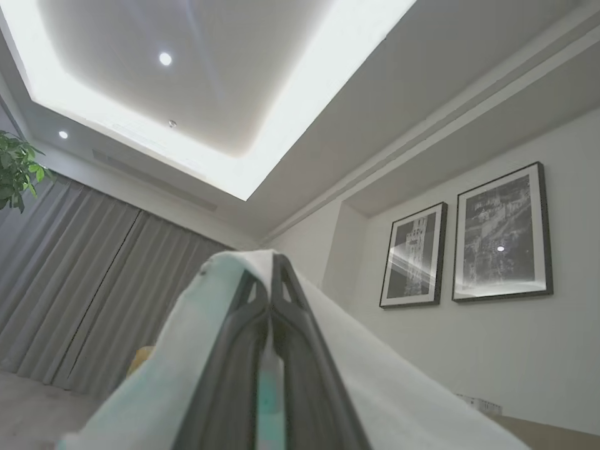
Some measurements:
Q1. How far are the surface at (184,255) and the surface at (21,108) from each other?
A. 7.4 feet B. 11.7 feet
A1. A

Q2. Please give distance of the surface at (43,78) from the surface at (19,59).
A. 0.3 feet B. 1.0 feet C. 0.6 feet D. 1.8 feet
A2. B

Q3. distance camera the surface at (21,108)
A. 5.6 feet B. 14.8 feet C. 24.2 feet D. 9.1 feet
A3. D

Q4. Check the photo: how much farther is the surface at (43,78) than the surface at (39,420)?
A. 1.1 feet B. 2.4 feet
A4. B

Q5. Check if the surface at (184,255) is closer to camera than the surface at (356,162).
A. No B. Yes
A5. A

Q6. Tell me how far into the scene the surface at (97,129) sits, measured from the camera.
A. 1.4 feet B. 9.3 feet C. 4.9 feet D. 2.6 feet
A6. B

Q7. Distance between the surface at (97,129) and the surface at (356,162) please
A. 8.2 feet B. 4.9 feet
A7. A

